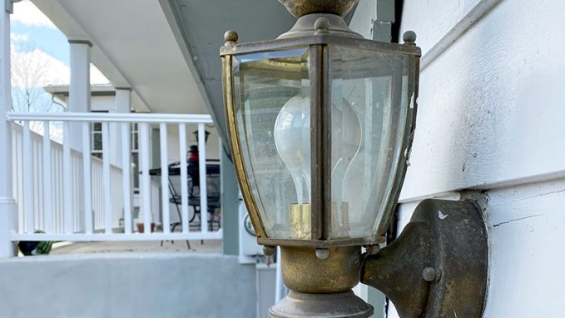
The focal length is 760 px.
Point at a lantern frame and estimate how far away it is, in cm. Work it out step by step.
Position in the image: (320, 129)
Opposite edges: (319, 18), (322, 248)
Size in the image = √((322 - 319)² + (248 - 18)²) = 230 px
Physical size ≈ 15.9 cm
Distance from the camera = focal length · physical size / size in the image = 760 · 15.9 / 230 = 52.5 cm
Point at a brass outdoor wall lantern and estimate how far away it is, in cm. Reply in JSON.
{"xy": [343, 189], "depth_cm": 54.9}
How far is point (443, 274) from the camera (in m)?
0.548
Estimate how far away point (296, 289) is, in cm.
57.4
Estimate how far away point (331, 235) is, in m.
0.533
